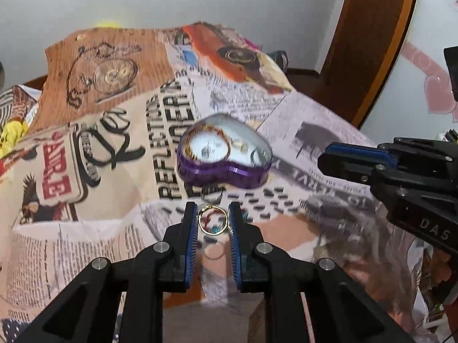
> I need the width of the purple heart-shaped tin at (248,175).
roughly 10.1 cm
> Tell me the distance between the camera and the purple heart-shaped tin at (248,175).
roughly 20.3 cm
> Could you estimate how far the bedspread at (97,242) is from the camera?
roughly 16.1 cm
